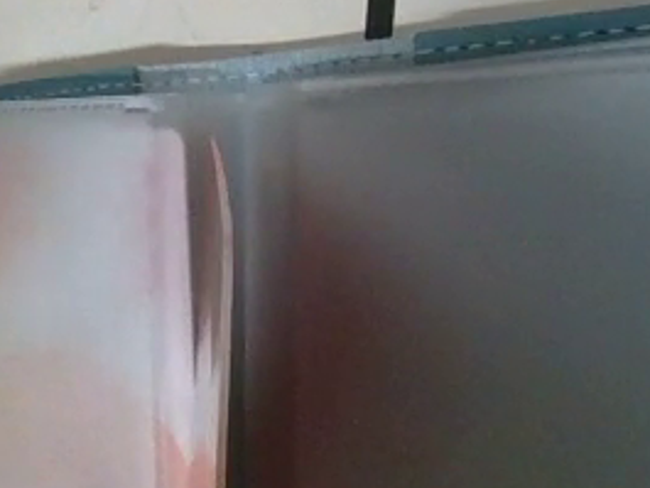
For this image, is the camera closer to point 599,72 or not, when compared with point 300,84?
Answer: yes
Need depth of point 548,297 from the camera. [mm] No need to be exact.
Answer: 106 millimeters
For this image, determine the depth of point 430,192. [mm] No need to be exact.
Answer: 113 millimeters
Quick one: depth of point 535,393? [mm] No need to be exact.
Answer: 108 millimeters
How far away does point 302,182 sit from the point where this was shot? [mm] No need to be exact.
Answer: 122 millimeters
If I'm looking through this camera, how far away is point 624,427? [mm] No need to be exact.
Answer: 103 millimeters
